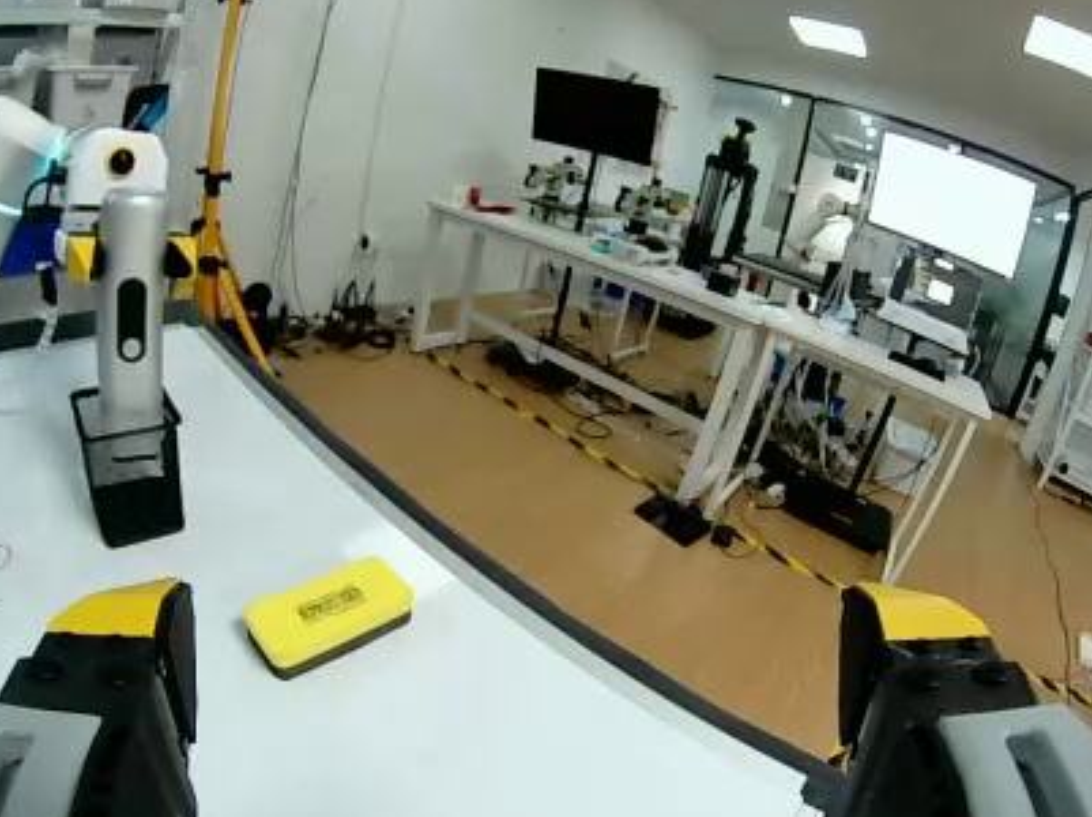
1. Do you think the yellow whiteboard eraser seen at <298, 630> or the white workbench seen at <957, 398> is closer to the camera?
The yellow whiteboard eraser
